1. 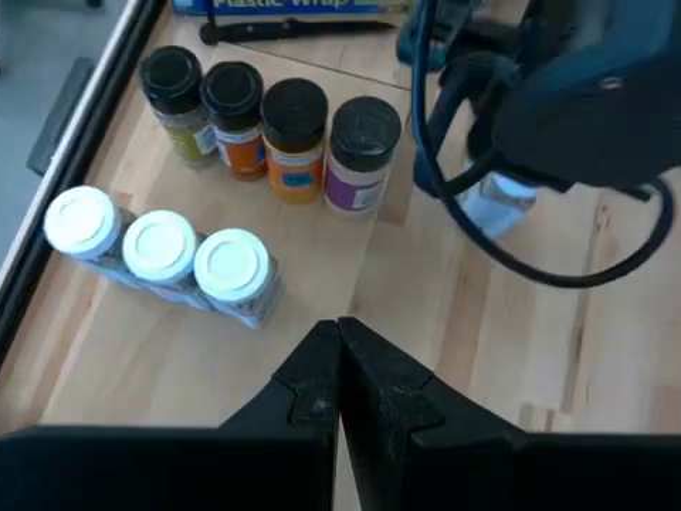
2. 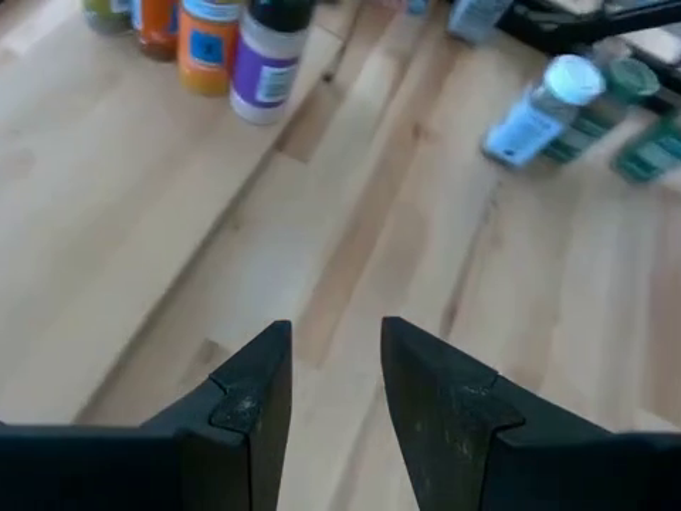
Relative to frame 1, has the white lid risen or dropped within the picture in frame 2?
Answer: risen
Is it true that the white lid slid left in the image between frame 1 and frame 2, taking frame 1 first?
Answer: no
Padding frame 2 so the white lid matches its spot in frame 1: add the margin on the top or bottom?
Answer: top
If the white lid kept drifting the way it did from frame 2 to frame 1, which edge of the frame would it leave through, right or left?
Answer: left
